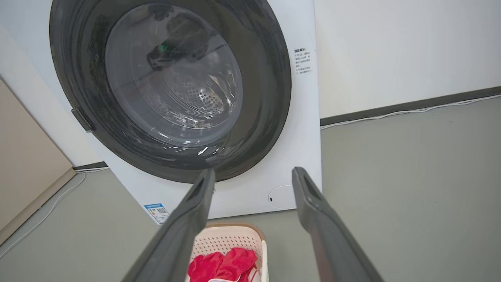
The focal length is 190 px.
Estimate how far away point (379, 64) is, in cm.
78.4
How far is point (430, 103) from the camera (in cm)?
86.0
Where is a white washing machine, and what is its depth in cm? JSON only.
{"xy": [186, 73], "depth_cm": 42.7}
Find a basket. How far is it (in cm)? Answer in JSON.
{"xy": [223, 236], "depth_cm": 50.0}
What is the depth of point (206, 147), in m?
0.478
